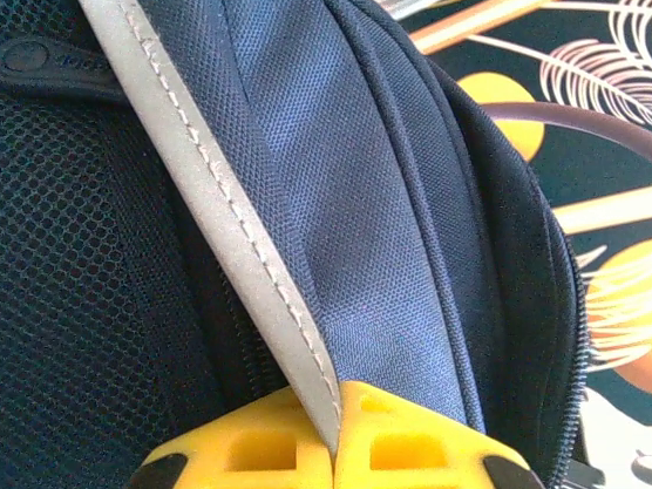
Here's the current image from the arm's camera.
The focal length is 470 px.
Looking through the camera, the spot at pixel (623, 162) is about 27 in away.
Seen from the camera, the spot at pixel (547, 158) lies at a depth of 29 in.
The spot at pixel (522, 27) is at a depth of 28 in.
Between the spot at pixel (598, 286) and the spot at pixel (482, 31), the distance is 18 in.
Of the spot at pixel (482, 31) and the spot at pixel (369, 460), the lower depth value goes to the spot at pixel (369, 460).
